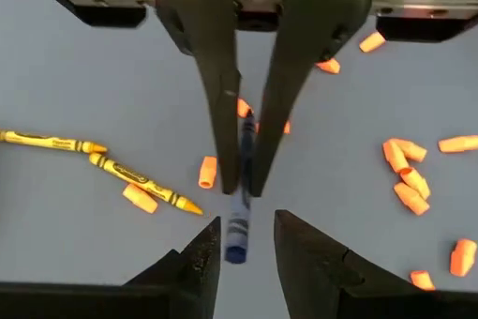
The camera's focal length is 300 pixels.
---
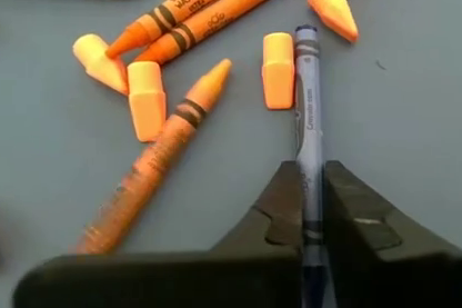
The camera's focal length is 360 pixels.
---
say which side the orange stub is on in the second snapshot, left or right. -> Left.
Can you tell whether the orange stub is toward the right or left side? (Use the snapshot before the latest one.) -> Right.
